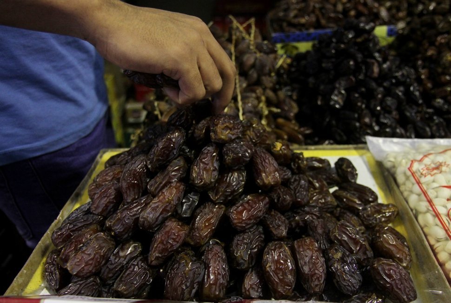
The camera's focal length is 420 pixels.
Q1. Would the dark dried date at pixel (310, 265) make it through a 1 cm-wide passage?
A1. nope

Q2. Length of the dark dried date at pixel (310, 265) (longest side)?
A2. 4.4 cm

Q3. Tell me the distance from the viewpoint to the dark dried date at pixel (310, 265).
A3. 32.4 cm

